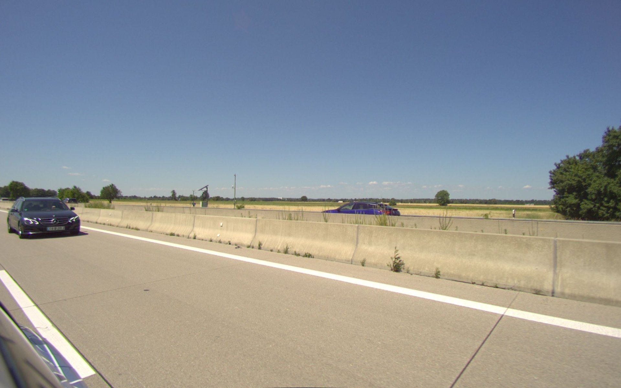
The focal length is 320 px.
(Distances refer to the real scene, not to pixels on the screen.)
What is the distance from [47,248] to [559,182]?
3433cm

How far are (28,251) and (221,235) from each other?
5.25m

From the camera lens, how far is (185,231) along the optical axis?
11982mm

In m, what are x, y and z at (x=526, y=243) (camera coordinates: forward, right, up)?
(5.12, 3.50, -0.78)

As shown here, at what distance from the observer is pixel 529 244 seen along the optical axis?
5.08 m

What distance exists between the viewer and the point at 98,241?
434 inches

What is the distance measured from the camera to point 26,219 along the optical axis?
14.3m

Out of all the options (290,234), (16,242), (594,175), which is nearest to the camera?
(290,234)

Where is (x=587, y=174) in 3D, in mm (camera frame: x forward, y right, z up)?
(24901, 21748, 1372)

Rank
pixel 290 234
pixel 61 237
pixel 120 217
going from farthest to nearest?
pixel 120 217
pixel 61 237
pixel 290 234

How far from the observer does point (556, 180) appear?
90.9 feet

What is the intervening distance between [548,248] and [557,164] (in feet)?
96.1

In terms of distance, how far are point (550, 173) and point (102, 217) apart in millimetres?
34179

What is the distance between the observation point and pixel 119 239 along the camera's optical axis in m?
11.5

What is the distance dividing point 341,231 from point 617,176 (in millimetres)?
29554

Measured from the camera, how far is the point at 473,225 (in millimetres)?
7644

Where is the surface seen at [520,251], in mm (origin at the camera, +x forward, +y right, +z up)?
(5128, 3408, -906)

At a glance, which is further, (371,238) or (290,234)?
(290,234)

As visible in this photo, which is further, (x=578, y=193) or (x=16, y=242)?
(x=578, y=193)

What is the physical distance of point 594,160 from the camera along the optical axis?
26.0 metres

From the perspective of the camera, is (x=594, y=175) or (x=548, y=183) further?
(x=548, y=183)

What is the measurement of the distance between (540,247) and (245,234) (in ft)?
23.7

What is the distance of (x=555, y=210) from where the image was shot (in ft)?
94.4
